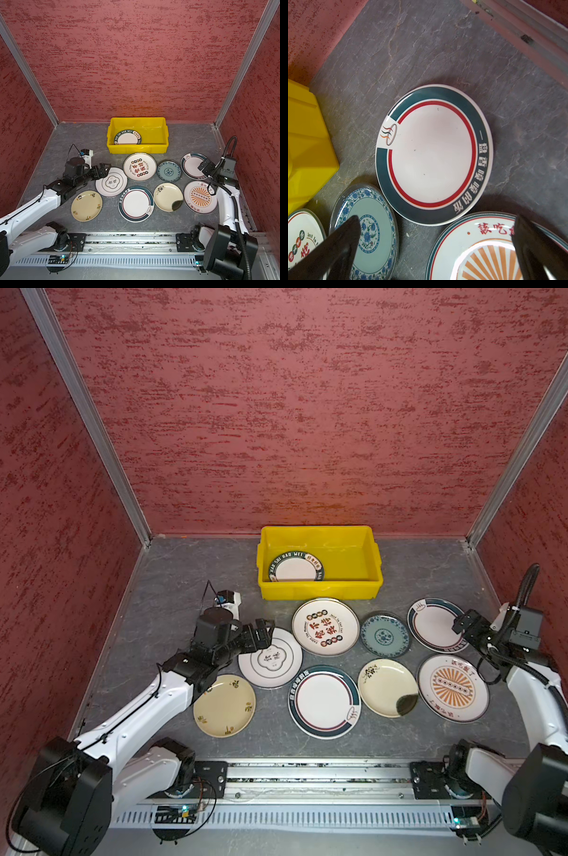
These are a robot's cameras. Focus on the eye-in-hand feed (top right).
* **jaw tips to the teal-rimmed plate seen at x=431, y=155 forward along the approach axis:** 13.6 cm
